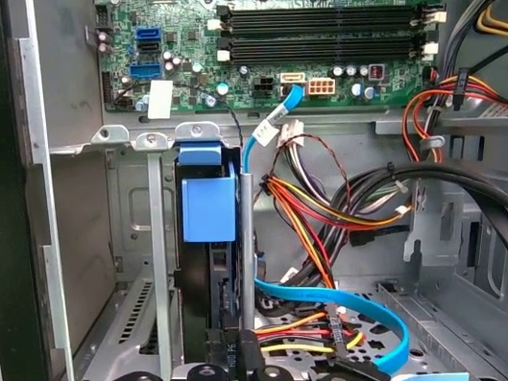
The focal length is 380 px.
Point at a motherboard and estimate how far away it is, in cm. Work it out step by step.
Pixel: (237, 34)
Edge pixels: (96, 37), (435, 37)
Size in the image = 435 - 96 = 339 px
True size ≈ 23.2 cm
Distance = focal length × true size / size in the image = 380 × 23.2 / 339 = 26.0 cm
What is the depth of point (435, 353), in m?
0.223
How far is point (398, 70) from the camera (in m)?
0.274
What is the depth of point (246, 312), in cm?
17.2
